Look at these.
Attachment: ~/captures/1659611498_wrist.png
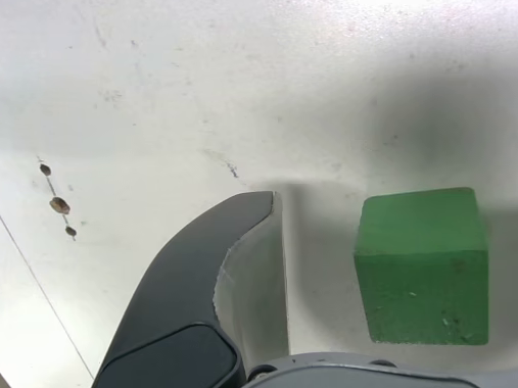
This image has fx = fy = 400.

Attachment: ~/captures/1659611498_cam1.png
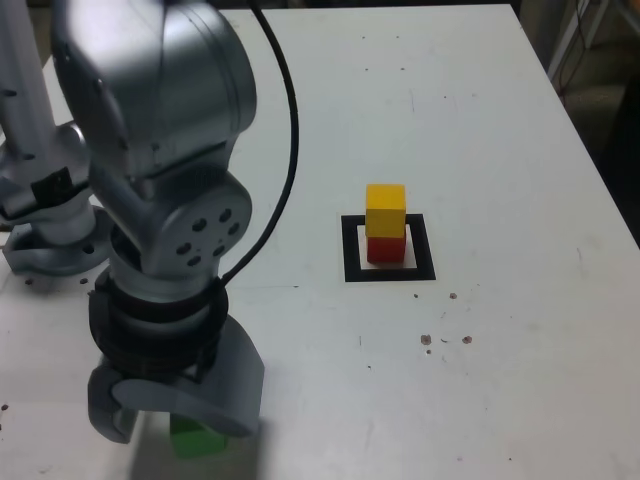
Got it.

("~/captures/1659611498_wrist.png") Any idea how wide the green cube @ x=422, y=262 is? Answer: 38 millimeters
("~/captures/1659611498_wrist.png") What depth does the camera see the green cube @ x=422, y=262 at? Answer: 120 millimeters
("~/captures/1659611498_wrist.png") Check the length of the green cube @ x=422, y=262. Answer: 55 millimeters
